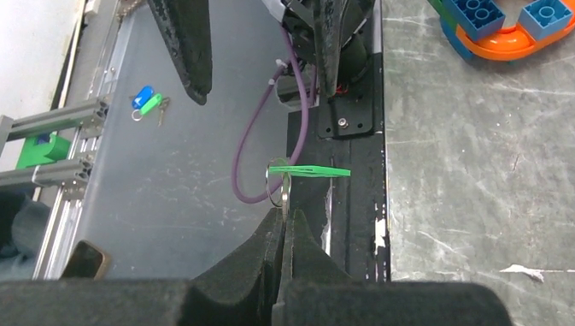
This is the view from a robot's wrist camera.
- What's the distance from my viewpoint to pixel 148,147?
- approx. 60.9 cm
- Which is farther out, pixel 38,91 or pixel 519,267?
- pixel 38,91
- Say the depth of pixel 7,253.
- approx. 86.3 cm
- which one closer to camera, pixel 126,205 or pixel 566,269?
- pixel 566,269
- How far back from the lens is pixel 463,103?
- approx. 40.6 cm
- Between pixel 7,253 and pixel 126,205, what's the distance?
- approx. 50.4 cm
